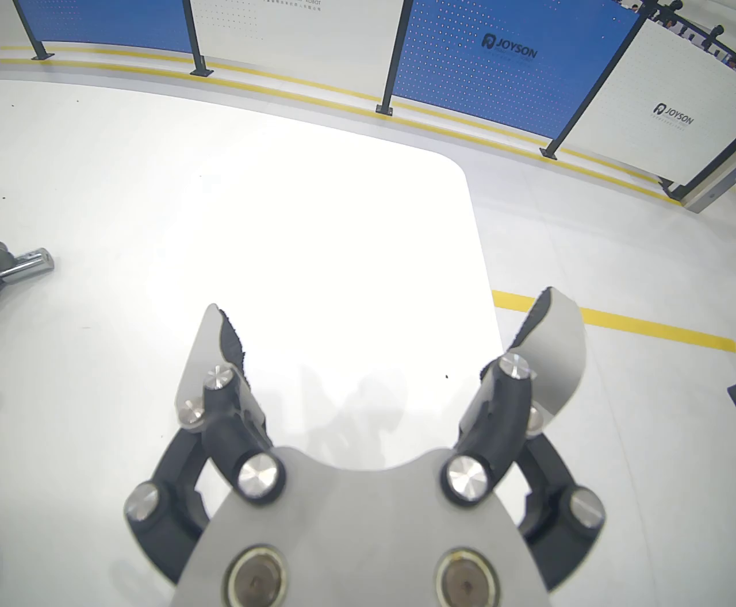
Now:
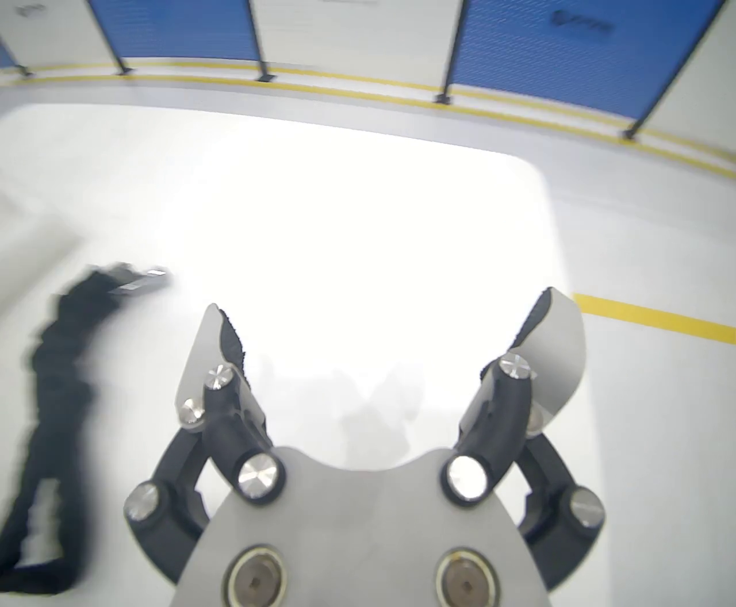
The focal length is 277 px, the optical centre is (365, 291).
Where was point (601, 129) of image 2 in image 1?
[525, 146]
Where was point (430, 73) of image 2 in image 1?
[373, 84]
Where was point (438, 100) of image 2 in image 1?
[380, 110]
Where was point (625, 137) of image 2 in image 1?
[546, 154]
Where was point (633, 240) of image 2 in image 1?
[552, 245]
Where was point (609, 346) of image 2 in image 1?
hidden
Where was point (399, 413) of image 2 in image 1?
[322, 402]
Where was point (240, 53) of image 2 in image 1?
[174, 45]
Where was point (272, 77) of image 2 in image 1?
[210, 72]
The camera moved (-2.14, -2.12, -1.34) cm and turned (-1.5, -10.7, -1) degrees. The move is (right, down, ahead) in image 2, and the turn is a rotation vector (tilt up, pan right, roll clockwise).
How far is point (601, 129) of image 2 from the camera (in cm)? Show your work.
Match in image 1: (525, 146)
Lens distortion: too large to triangulate
Depth ≈ 198.9 cm
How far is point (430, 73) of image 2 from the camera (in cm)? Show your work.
Match in image 1: (373, 84)
Lens distortion: too large to triangulate
Depth ≈ 207.1 cm
